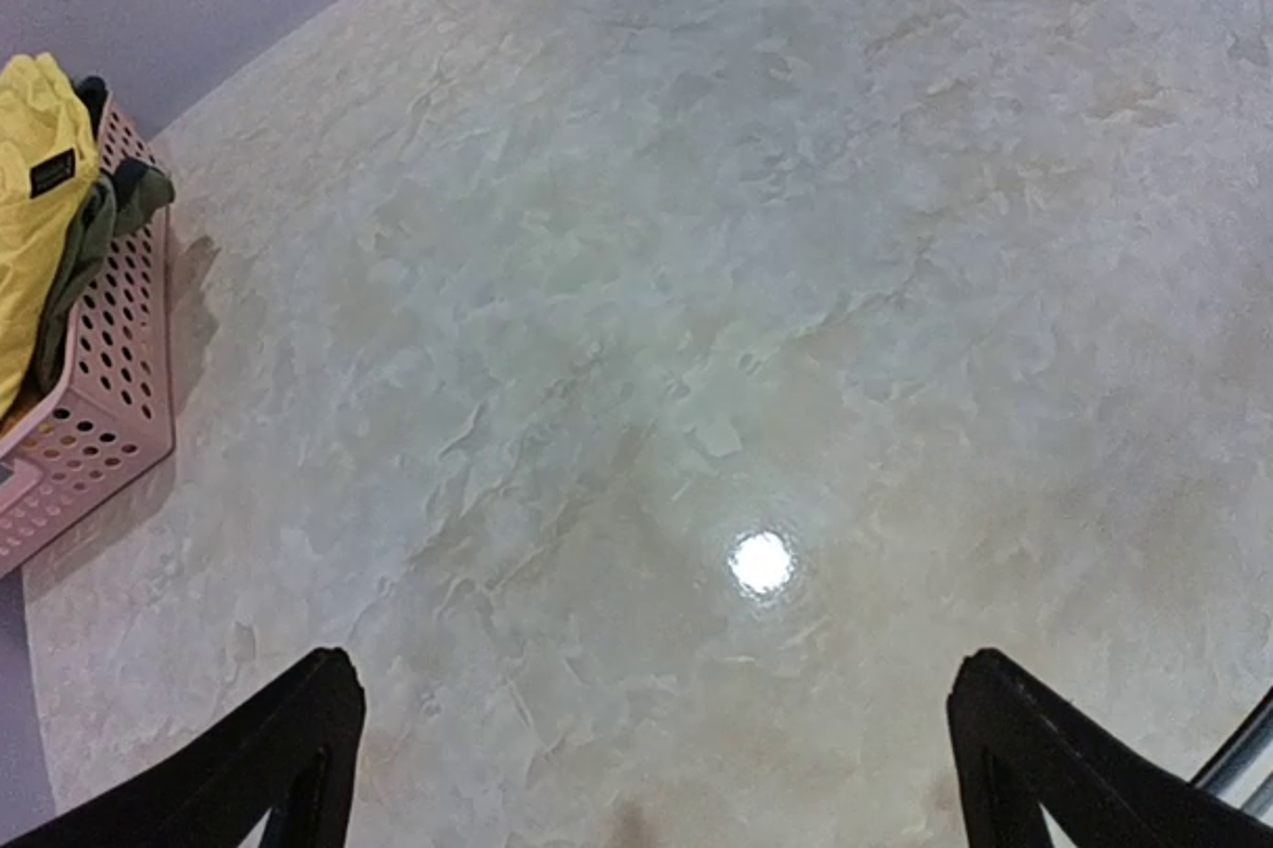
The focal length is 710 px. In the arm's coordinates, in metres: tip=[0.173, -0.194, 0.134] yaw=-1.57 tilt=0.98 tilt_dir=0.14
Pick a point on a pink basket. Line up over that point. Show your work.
Pink basket: pixel (101, 430)
Spot straight below the gripper: (738, 710)
Gap right in the picture ≈ -0.292 m
Gap up in the picture ≈ 0.096 m
Picture right, in the arm's axes = (cos(yaw), sin(yaw)) = (cos(-1.57), sin(-1.57)) = (0.001, -1.000)
Picture up, in the arm's axes = (-sin(yaw), cos(yaw)) = (1.000, 0.001)
Move = gap right × picture right + gap up × picture up = -0.292 × (0.001, -1.000) + 0.096 × (1.000, 0.001) = (0.096, 0.292) m
New position = tip + move = (0.173, -0.194) + (0.096, 0.292) = (0.269, 0.098) m
Length of the move = √(0.096² + 0.292²) = 0.307 m
Lined up before moving (within 0.02 m)? 0.307 ≥ 0.02, so no
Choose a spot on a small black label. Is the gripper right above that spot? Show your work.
Small black label: pixel (45, 176)
Spot straight below the gripper: (738, 710)
Gap right in the picture ≈ -0.277 m
Gap up in the picture ≈ 0.175 m
Picture right, in the arm's axes = (cos(yaw), sin(yaw)) = (cos(-1.57), sin(-1.57)) = (0.001, -1.000)
Picture up, in the arm's axes = (-sin(yaw), cos(yaw)) = (1.000, 0.001)
Move = gap right × picture right + gap up × picture up = -0.277 × (0.001, -1.000) + 0.175 × (1.000, 0.001) = (0.175, 0.277) m
New position = tip + move = (0.173, -0.194) + (0.175, 0.277) = (0.348, 0.083) m
Length of the move = √(0.175² + 0.277²) = 0.328 m
Lined up (within 0.02 m)? 0.328 ≥ 0.02, so no
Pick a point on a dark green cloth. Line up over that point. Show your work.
Dark green cloth: pixel (109, 214)
Spot straight below the gripper: (738, 710)
Gap right in the picture ≈ -0.281 m
Gap up in the picture ≈ 0.187 m
Picture right, in the arm's axes = (cos(yaw), sin(yaw)) = (cos(-1.57), sin(-1.57)) = (0.001, -1.000)
Picture up, in the arm's axes = (-sin(yaw), cos(yaw)) = (1.000, 0.001)
Move = gap right × picture right + gap up × picture up = -0.281 × (0.001, -1.000) + 0.187 × (1.000, 0.001) = (0.187, 0.281) m
New position = tip + move = (0.173, -0.194) + (0.187, 0.281) = (0.360, 0.087) m
Length of the move = √(0.187² + 0.281²) = 0.338 m
Lined up before moving (within 0.02 m)? 0.338 ≥ 0.02, so no
